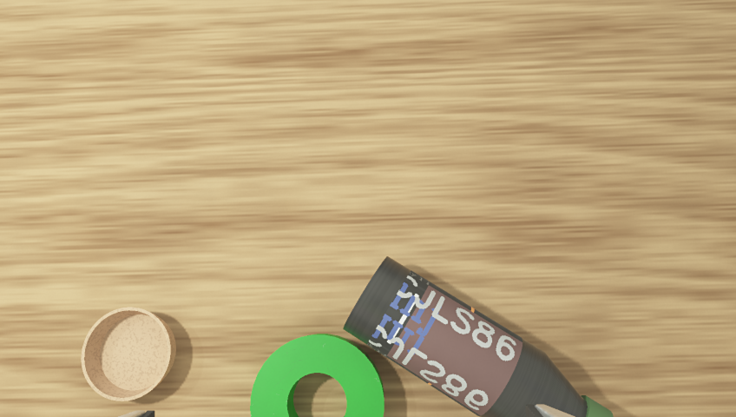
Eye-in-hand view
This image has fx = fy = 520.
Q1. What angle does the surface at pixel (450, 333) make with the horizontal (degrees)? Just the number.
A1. 12

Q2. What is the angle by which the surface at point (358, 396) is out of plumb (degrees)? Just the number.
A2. 90

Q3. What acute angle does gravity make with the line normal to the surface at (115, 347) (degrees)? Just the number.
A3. 0

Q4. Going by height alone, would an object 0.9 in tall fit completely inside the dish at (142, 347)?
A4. No

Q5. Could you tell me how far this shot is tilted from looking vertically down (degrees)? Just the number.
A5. 12

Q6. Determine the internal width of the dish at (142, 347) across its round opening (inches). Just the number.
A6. 1.8

